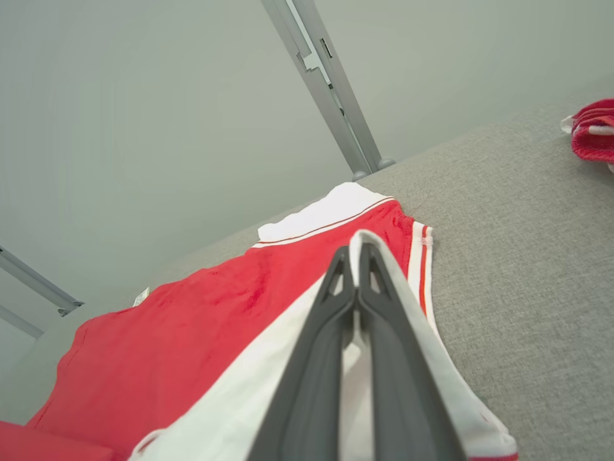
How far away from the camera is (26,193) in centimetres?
82.2

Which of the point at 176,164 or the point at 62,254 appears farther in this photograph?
the point at 62,254

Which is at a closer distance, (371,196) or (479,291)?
(479,291)

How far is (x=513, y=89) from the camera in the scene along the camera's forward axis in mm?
561

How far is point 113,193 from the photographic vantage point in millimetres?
800

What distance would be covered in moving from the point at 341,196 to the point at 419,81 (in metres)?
0.36

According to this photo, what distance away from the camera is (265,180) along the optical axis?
2.409 ft

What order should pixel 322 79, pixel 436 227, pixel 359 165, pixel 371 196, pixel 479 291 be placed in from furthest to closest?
pixel 359 165
pixel 322 79
pixel 371 196
pixel 436 227
pixel 479 291

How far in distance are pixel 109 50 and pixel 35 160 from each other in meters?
0.34

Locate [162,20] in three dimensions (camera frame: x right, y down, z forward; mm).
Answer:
(-251, -366, 567)

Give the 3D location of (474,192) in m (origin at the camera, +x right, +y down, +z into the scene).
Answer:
(0.143, -0.033, 0.254)

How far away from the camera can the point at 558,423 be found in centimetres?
12.3

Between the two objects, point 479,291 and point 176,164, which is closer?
point 479,291

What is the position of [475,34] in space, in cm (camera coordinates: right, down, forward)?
(29.8, -34.9, 52.1)

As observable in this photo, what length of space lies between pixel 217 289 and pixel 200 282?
37 mm

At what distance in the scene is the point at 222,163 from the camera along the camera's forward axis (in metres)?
0.72

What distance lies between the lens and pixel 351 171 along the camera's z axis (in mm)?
701

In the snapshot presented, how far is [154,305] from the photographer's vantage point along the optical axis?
38.0 cm

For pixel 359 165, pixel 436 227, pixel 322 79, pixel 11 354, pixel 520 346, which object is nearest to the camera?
pixel 520 346

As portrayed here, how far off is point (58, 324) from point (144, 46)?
1.682ft

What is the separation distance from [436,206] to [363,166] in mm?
445

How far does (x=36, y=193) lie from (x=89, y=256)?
20.8cm

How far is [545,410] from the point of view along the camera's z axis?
0.13m
